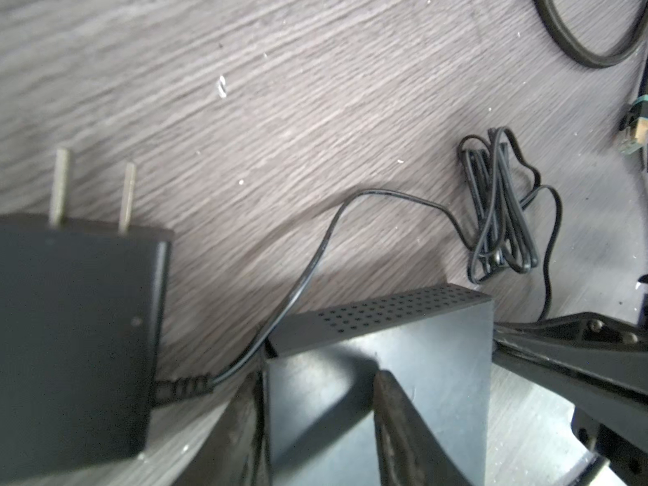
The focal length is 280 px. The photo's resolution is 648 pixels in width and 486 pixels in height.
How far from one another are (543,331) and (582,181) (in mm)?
113

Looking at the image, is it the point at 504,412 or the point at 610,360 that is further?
the point at 504,412

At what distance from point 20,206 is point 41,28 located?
0.042 meters

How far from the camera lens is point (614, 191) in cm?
22.4

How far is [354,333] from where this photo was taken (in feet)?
0.303

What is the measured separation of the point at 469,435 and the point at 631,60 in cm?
28.9

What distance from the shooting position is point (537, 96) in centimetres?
16.3

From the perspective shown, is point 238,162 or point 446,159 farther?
point 446,159

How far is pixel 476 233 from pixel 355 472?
118 millimetres

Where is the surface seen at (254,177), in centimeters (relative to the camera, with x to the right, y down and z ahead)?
(-2.4, -2.1, 9.4)

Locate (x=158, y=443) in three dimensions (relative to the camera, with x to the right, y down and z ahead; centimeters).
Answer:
(-5.4, 6.1, 9.1)

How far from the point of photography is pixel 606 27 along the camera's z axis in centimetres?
19.1

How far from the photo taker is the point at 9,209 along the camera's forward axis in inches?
2.64

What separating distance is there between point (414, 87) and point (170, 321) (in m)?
0.129

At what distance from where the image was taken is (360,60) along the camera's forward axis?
4.22 inches

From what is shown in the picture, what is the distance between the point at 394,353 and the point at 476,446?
6.8cm

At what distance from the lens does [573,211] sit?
0.197m

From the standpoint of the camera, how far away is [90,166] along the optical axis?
2.89 inches

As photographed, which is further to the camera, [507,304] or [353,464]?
[507,304]

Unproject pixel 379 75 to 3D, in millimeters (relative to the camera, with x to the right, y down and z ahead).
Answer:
(23, -65, 112)

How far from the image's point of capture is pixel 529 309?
7.25 inches

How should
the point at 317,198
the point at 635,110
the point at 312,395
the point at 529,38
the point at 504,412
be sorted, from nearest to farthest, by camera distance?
the point at 312,395
the point at 317,198
the point at 529,38
the point at 504,412
the point at 635,110

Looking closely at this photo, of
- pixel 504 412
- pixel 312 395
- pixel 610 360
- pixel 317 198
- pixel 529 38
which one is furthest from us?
pixel 504 412
